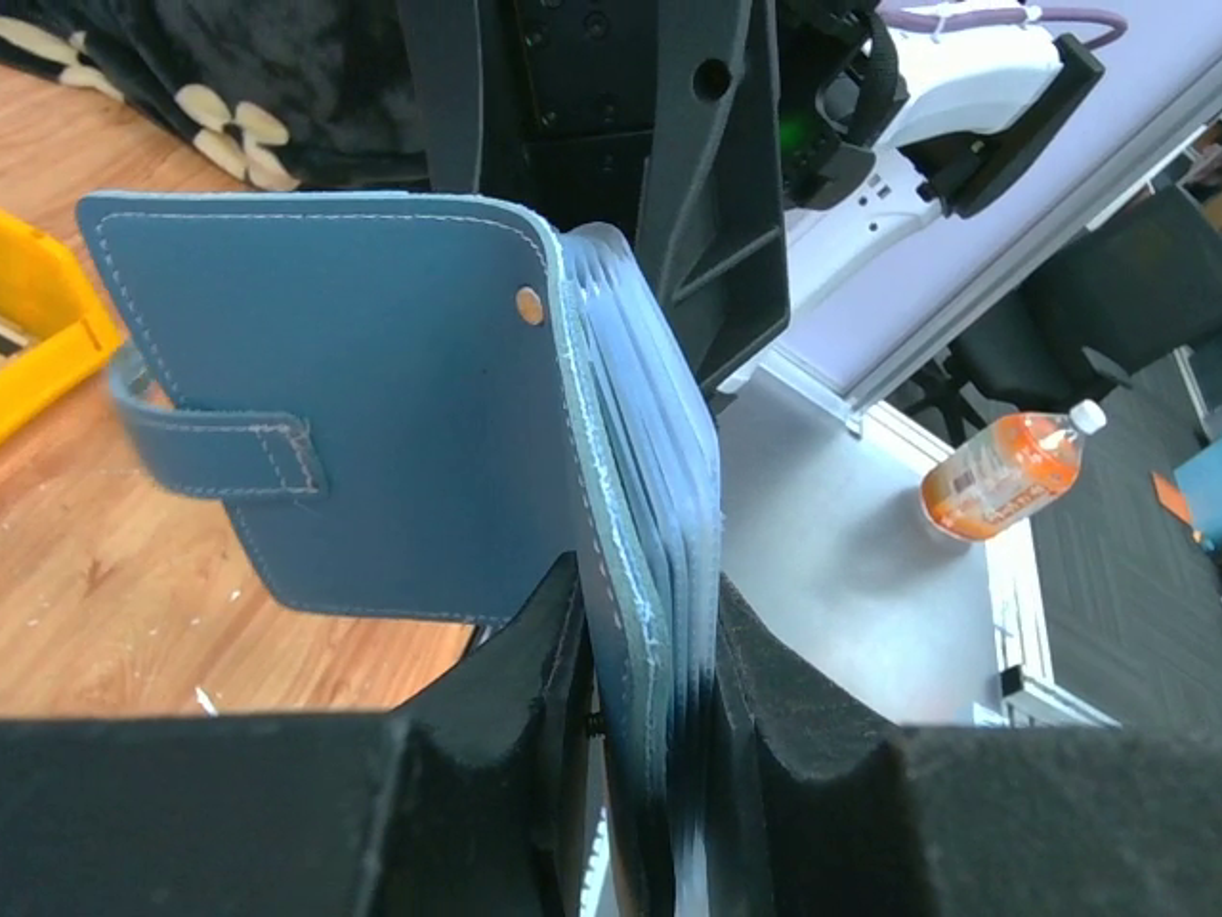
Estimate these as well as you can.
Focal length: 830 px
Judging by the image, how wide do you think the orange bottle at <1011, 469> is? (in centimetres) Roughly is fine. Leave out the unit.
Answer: 10
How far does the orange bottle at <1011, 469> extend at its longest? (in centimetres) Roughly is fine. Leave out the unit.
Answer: 21
